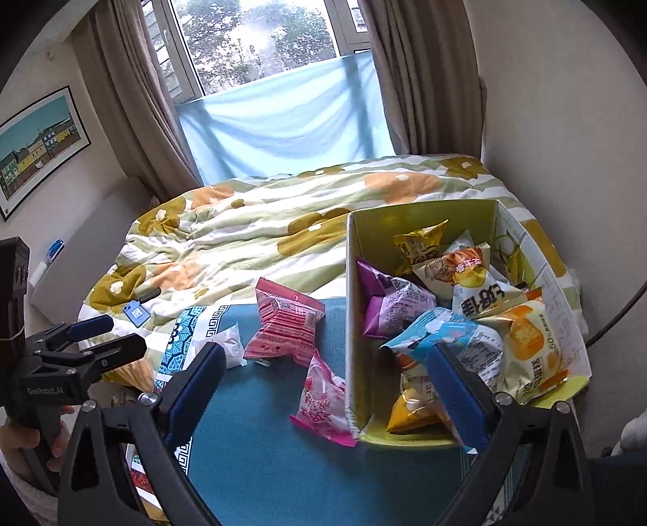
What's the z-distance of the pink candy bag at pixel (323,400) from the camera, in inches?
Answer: 10.1 in
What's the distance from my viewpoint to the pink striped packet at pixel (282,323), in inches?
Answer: 12.3 in
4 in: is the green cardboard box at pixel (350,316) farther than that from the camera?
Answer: yes
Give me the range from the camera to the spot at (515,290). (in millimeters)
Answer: 207 mm
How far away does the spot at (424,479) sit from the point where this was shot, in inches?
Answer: 7.8 in
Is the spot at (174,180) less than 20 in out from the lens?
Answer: no
